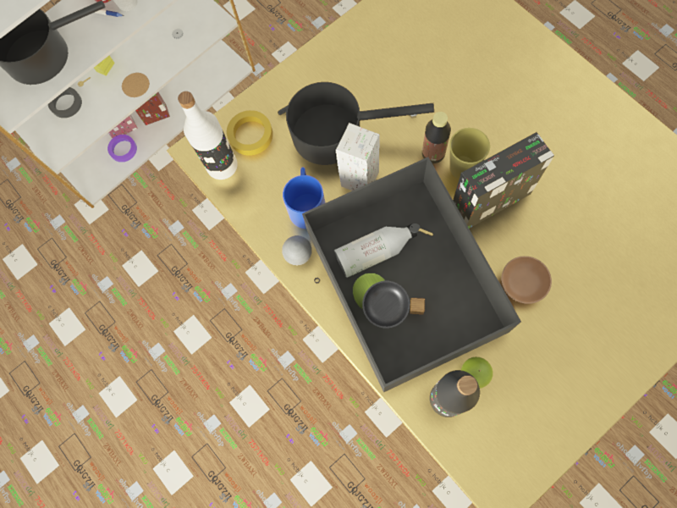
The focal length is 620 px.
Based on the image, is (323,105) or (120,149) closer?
(323,105)

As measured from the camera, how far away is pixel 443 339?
4.371 feet

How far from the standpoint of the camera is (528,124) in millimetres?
1477

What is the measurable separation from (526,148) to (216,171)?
69.1 centimetres

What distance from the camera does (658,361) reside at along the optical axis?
4.251 feet

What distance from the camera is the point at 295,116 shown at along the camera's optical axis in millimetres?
1490

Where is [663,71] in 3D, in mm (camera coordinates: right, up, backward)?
(1257, 706, -2393)

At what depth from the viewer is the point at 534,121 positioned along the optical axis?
1.478 meters

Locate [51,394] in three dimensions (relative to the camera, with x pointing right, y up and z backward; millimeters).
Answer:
(-1002, -491, -2154)

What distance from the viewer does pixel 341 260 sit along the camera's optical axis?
1330mm

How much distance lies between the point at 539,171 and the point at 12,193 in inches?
79.56

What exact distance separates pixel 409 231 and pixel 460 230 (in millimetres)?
112

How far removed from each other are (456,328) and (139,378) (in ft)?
4.206

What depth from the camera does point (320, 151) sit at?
140.3cm

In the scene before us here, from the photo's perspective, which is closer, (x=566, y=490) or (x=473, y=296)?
(x=473, y=296)

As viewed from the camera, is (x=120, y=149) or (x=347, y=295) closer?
(x=347, y=295)

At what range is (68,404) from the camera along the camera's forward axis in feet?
7.025
